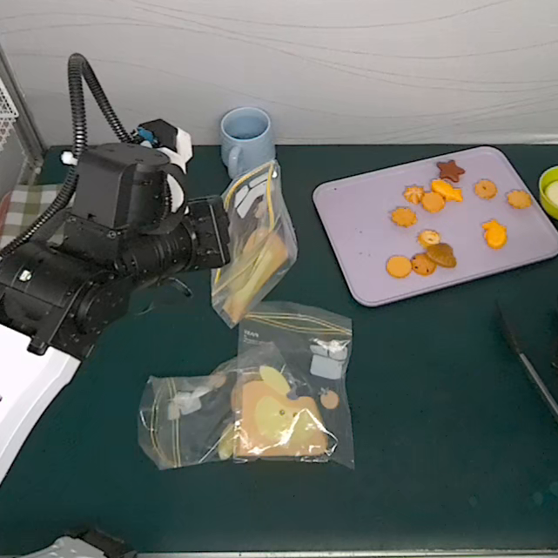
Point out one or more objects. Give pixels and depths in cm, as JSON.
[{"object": "clear zip bag with duck", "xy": [254, 407], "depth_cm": 86.1}]
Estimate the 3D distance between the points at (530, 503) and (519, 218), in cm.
48.3
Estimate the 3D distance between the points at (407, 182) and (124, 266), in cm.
74.3
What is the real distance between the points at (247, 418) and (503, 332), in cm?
40.8
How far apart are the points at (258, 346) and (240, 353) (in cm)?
3.3
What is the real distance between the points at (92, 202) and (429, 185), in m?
0.78
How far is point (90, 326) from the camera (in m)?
0.45
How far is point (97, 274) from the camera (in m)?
0.46
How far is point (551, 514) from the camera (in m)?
0.82
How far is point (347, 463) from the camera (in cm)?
86.3
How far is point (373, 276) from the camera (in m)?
1.06
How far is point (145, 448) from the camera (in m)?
0.84
